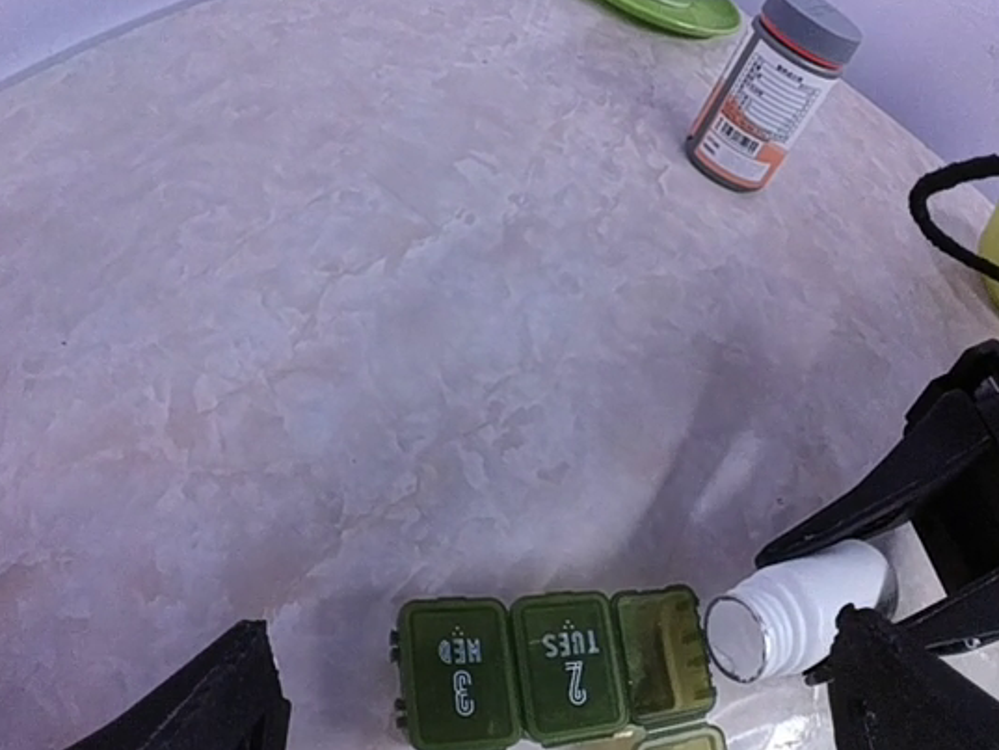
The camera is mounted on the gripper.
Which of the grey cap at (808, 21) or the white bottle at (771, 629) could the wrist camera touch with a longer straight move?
the grey cap

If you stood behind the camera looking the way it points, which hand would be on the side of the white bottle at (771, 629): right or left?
right

